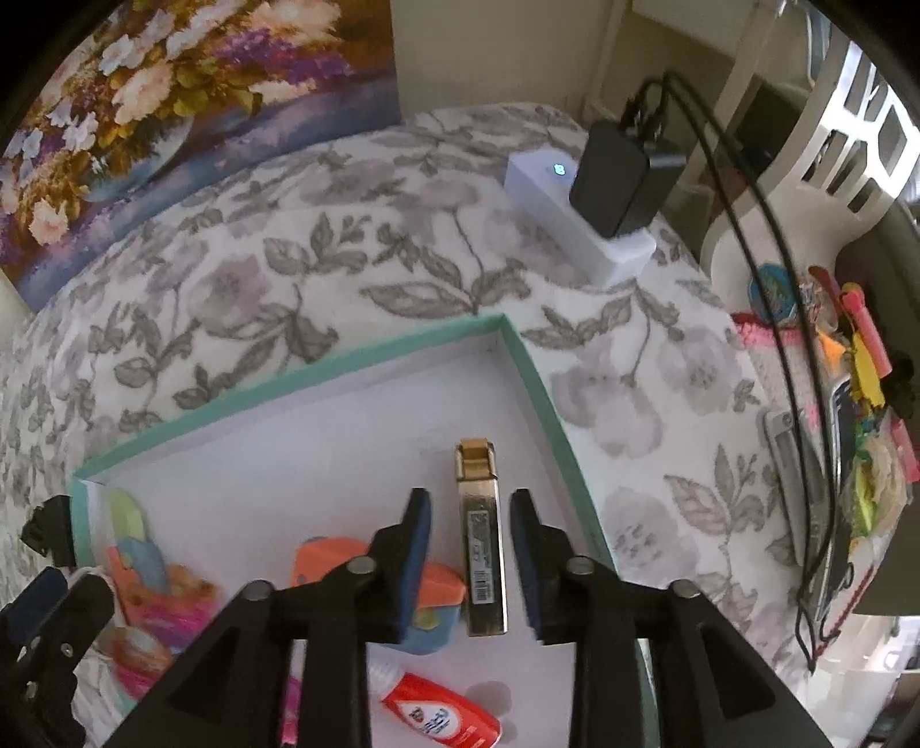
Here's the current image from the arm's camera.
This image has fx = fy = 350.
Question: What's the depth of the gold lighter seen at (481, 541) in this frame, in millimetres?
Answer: About 127 mm

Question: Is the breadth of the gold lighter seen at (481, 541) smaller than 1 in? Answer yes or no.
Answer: Yes

